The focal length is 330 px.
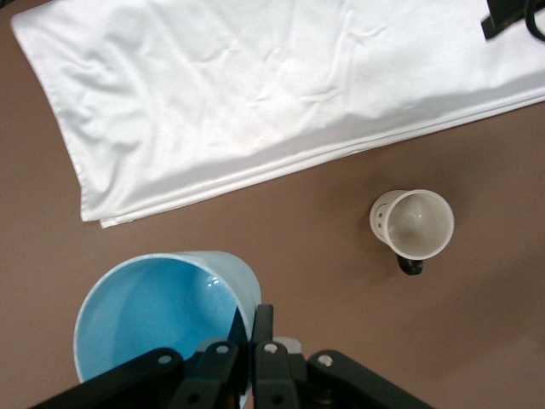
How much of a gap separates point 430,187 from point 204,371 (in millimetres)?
506

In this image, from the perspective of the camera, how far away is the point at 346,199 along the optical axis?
52.3 centimetres

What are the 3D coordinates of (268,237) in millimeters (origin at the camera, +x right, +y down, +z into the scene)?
(-10, 47, 529)

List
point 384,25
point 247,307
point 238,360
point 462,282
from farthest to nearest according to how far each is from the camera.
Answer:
point 462,282 → point 384,25 → point 247,307 → point 238,360

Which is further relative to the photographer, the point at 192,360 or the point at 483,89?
the point at 483,89

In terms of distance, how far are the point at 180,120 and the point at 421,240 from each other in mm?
408

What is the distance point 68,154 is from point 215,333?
0.456 metres

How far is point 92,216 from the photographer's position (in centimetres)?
51.1

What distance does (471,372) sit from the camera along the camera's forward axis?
55.0cm

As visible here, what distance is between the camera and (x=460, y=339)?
545mm

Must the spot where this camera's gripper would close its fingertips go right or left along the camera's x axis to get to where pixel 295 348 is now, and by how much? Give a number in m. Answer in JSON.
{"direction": "right", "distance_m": 0.019}

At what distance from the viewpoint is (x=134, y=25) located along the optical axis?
0.497 metres

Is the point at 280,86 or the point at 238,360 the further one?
the point at 280,86

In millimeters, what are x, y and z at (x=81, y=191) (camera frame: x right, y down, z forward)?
(-309, -27, 523)

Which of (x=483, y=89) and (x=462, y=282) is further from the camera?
(x=462, y=282)

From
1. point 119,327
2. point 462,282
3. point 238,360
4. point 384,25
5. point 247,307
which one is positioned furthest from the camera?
point 462,282

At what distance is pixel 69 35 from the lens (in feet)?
1.620

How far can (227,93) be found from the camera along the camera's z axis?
506 mm

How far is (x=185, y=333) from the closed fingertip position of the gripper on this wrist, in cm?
5.4

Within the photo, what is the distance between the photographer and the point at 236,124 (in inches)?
20.05

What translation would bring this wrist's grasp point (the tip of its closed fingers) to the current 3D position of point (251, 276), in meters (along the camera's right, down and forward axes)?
(-0.004, -0.022, 0.031)

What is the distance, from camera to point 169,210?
0.524 metres

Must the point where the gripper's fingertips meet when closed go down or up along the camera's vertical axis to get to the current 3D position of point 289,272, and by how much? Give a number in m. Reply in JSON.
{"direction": "down", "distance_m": 0.041}

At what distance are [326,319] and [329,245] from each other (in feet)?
0.402

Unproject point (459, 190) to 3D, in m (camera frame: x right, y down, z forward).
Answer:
(0.293, -0.028, 0.522)

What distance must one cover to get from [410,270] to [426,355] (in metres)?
0.180

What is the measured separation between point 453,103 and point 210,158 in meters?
0.382
